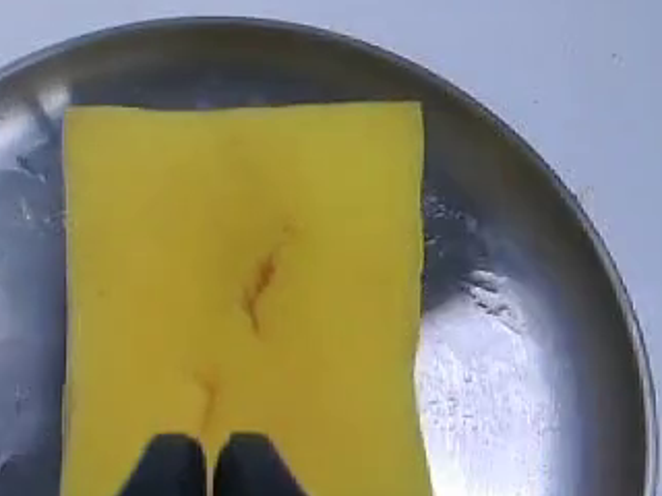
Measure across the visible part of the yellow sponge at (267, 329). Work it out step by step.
Real span ≈ 8.9 cm
Opposite edges: (67, 326), (419, 333)
Span in pixels = √((419 − 67)² + (333 − 326)²) = 352 px
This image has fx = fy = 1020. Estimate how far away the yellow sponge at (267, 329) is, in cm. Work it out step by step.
Distance from the camera = focal length × real span ÷ span in pixels = 1020 × 8.9 ÷ 352 = 25.8 cm
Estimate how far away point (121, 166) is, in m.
0.27
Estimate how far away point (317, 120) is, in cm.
27.6
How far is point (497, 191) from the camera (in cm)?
32.5
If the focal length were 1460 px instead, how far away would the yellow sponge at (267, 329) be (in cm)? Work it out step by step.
Distance from the camera = focal length × real span ÷ span in pixels = 1460 × 8.9 ÷ 352 = 36.9 cm
